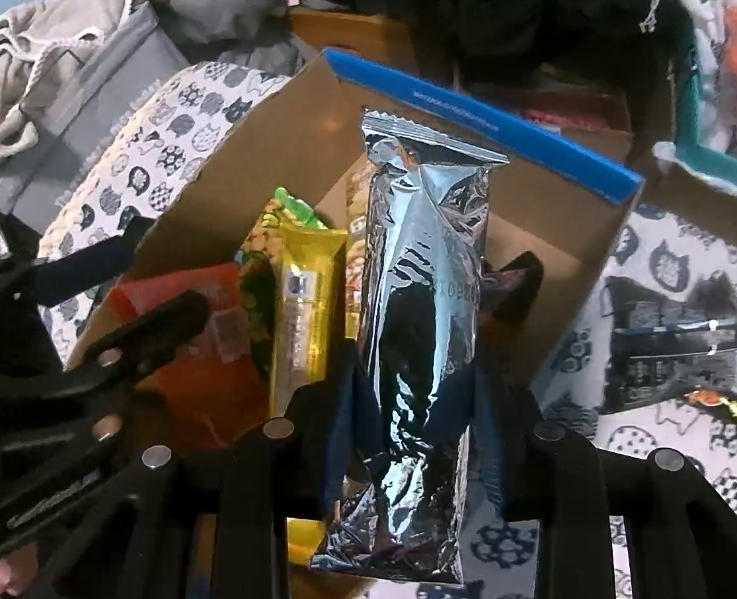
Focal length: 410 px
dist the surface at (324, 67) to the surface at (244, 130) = 7.4 cm.
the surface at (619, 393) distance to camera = 21.3 cm.
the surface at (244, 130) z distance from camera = 24.8 cm.
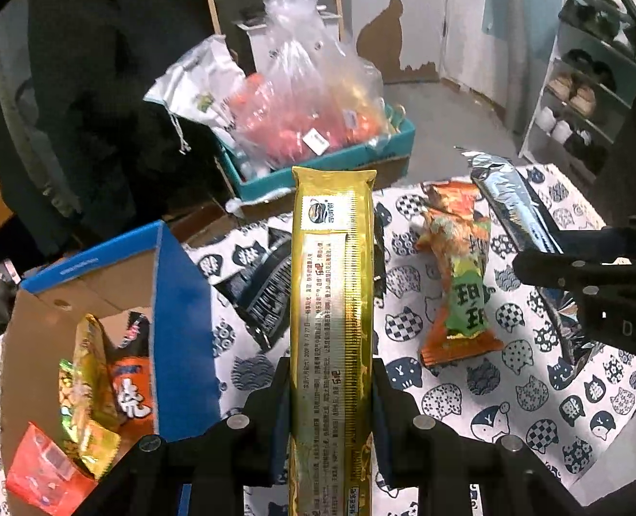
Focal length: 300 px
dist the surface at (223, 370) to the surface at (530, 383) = 31.2 cm.
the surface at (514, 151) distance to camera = 109.6 cm.
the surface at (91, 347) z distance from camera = 21.8 cm.
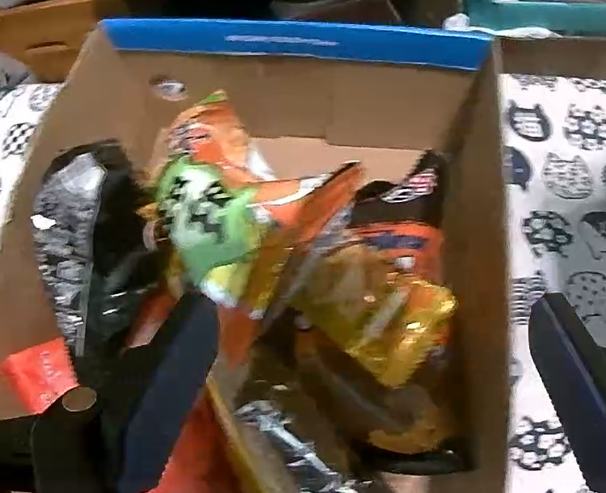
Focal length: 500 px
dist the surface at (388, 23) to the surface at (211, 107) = 51.8 cm.
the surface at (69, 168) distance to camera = 18.5 cm.
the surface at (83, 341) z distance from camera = 19.6 cm.
